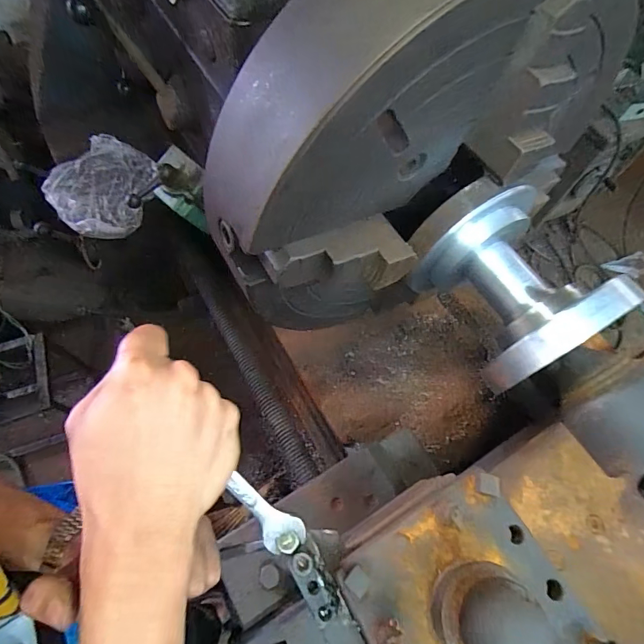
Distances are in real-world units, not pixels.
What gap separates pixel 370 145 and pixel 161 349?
0.742 ft

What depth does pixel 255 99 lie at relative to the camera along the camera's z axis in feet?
1.025

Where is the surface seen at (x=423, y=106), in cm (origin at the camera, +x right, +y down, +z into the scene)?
(8.4, -17.7, 32.6)

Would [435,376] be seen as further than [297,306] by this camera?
Yes

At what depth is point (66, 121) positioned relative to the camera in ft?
2.845

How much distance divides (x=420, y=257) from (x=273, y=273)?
15.4cm

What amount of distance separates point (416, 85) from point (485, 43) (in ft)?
0.206

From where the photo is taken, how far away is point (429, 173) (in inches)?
16.30

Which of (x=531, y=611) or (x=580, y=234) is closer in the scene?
(x=531, y=611)

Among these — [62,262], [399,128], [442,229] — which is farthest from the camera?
[62,262]

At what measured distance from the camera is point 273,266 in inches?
15.14

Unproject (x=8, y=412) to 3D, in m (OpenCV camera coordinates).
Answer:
(-0.799, 0.229, 1.048)

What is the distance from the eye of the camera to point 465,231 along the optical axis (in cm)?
41.1

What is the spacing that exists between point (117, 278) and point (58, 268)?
327 mm

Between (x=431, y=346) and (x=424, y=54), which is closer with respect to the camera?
(x=424, y=54)

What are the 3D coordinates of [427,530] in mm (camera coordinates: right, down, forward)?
(77, 152, 307)

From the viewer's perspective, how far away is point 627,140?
1513mm

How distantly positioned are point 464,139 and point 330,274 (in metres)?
0.190

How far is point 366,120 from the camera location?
0.301m

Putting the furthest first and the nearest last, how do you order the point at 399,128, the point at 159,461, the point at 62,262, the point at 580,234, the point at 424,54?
the point at 580,234, the point at 62,262, the point at 399,128, the point at 424,54, the point at 159,461

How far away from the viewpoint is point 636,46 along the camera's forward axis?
176.0 centimetres

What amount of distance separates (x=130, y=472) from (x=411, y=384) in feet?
1.962

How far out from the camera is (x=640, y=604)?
44.3 cm
